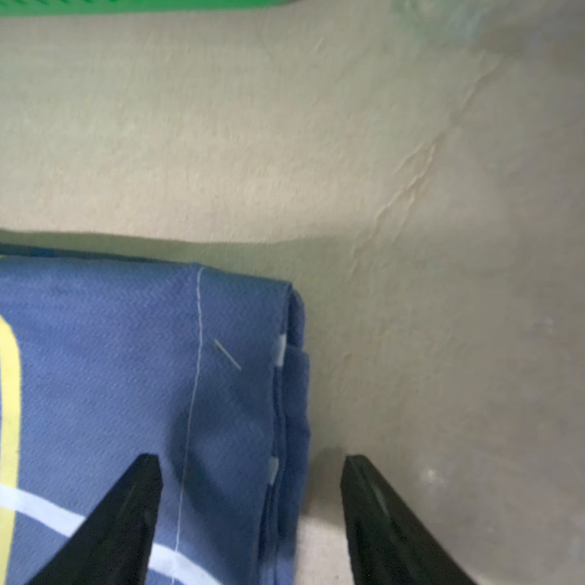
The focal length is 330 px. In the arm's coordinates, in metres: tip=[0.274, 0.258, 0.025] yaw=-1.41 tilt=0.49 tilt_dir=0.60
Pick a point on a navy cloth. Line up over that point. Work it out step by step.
Navy cloth: at (115, 323)
Where the gripper would land: (253, 477)
Error right in the image: about -0.042 m
Error up in the image: about 0.040 m
Image right, in the arm's axes = (cos(yaw), sin(yaw)) = (cos(-1.41), sin(-1.41)) = (0.160, -0.987)
Image up, in the arm's axes = (-sin(yaw), cos(yaw)) = (0.987, 0.160)
Move = error right * image right + error up * image up = -0.042 * (0.160, -0.987) + 0.040 * (0.987, 0.160) = (0.033, 0.048) m
Goal = tip + move = (0.274, 0.258) + (0.033, 0.048) = (0.307, 0.306) m
Distance to move = sqrt(0.033^2 + 0.048^2) = 0.058 m
Already lined up (within 0.02 m)? 0.058 >= 0.02, so no
